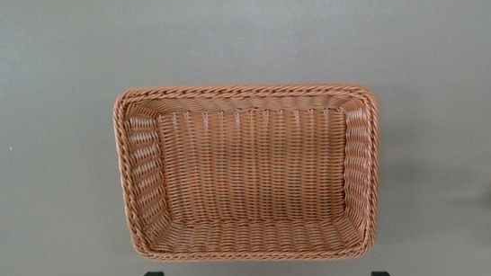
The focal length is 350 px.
### will need to grip the brown basket, how wide is it
Just about 0.242m.

### What is the true length of the brown basket, not its size in pixels?
Around 0.342m long.

### What depth does the camera see the brown basket at?
Looks like 0.464m.

